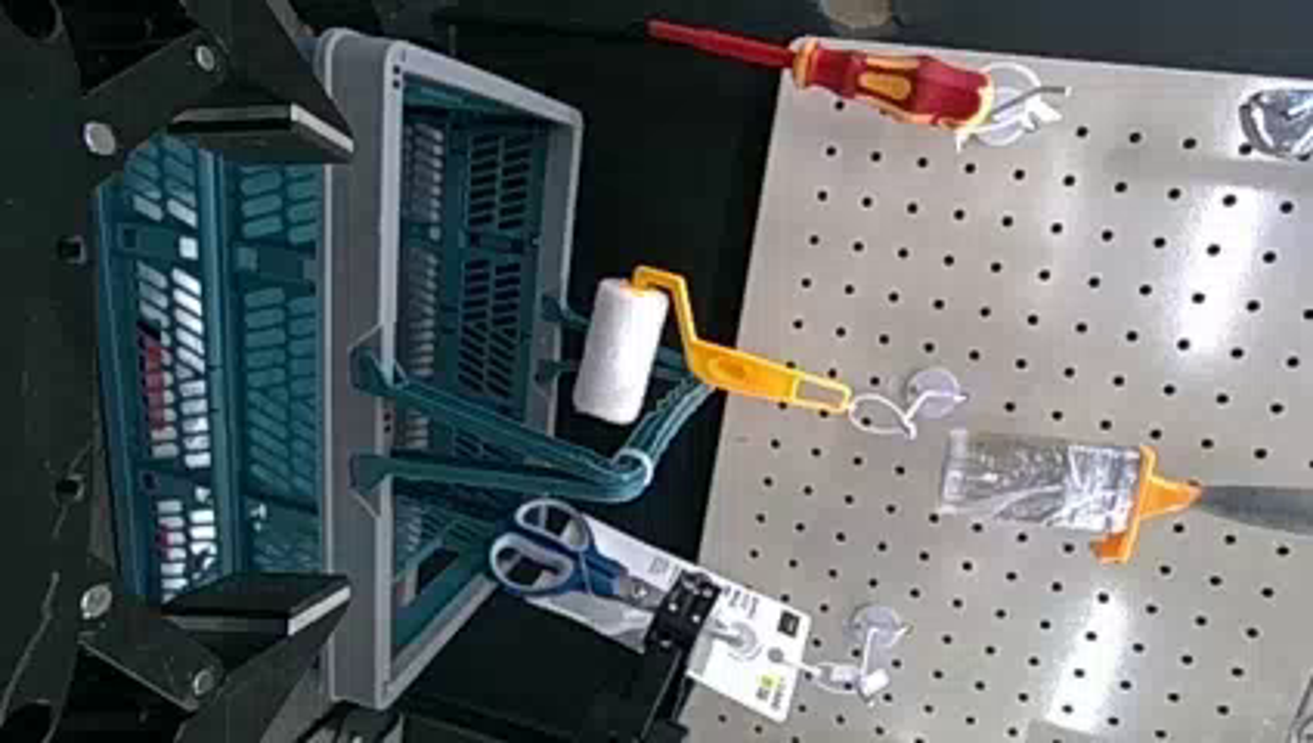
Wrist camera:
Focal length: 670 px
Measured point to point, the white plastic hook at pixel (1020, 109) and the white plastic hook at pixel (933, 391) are 176 mm apart.
